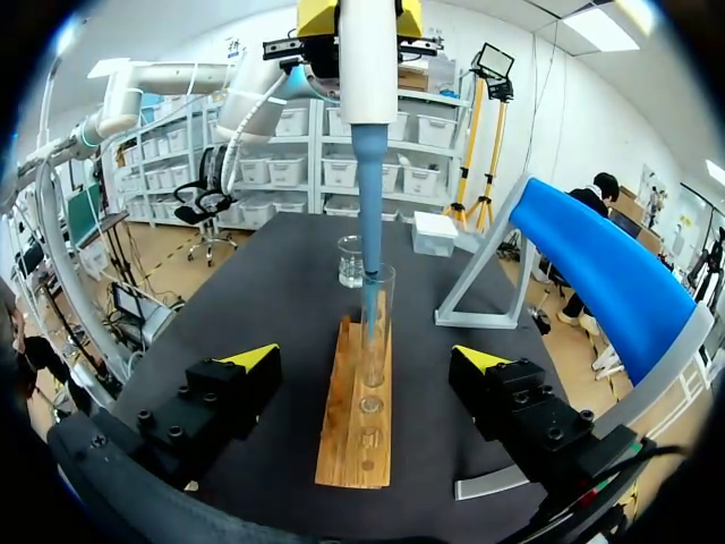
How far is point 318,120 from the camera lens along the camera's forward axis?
1.578 m

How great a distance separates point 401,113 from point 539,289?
1913mm

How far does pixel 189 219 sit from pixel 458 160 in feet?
7.848

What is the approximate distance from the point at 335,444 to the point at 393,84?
0.298 meters

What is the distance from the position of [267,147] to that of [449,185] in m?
1.802

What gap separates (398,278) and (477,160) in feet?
6.896

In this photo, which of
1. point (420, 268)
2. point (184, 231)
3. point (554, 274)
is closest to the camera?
point (420, 268)

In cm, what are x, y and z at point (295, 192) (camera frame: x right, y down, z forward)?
(-72.4, -73.0, 224.8)

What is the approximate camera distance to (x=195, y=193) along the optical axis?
1956 millimetres

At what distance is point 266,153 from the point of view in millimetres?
2051

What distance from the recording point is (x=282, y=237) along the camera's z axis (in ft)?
2.014

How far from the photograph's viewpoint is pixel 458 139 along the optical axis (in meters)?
1.782

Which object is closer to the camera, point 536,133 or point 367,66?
point 367,66

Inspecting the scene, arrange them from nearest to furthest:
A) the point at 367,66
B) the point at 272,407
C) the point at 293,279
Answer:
the point at 367,66, the point at 272,407, the point at 293,279

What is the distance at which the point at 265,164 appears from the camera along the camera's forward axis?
70.53 inches

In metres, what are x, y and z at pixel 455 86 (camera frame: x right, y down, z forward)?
(0.831, -1.670, 1.667)

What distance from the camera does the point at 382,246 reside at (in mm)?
611

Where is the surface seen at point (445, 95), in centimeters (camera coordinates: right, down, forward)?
(60.1, -129.4, 142.3)

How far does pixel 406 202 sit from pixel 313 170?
2.878ft

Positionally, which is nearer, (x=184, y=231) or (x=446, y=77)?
(x=446, y=77)

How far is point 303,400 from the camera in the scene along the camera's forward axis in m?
0.257

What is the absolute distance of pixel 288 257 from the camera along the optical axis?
53.3cm

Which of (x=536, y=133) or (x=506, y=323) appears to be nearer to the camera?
(x=506, y=323)
